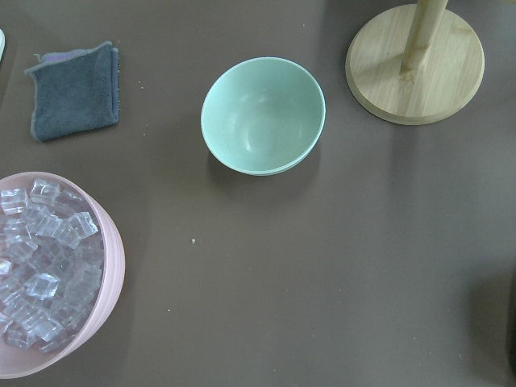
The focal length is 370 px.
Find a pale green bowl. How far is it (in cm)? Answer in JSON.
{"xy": [264, 109], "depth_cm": 44.6}
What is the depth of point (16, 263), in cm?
42.1
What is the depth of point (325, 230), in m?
0.412
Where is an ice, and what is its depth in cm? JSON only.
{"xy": [13, 199], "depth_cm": 40.2}
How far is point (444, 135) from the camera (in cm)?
41.2
